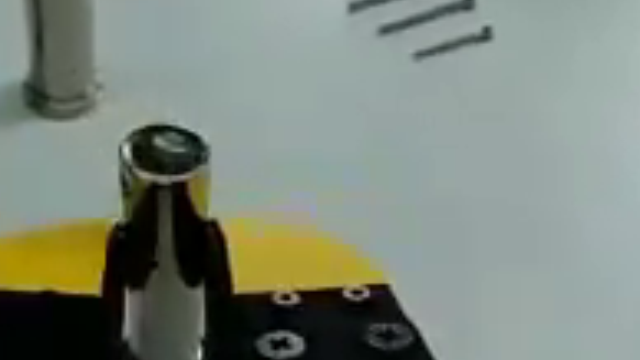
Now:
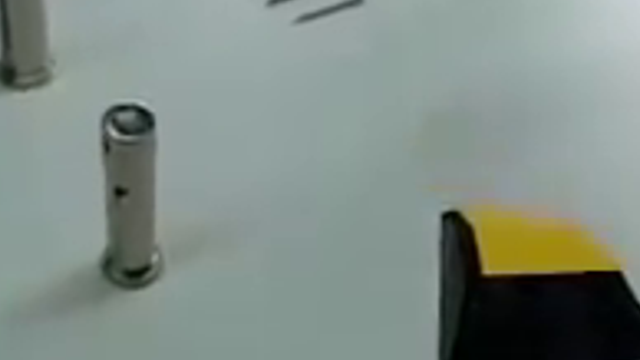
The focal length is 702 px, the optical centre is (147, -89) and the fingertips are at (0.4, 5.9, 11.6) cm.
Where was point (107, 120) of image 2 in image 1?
[132, 142]
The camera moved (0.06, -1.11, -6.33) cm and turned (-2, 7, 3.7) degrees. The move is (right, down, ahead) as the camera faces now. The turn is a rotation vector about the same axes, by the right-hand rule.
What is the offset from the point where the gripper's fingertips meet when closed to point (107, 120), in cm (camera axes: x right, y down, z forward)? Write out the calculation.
In image 1: (132, 142)
Lens distortion: too large to triangulate
Estimated depth ≈ 16.5 cm
Right of the camera ≈ -1.0 cm
Down from the camera ≈ 5.1 cm
From the fingertips = (right, down, depth) - fingertips = (-1.0, 5.1, 16.5) - (0.4, 5.9, 11.6) = (-1.4, -0.8, 4.9) cm
Would closing now pinch that exact spot? no
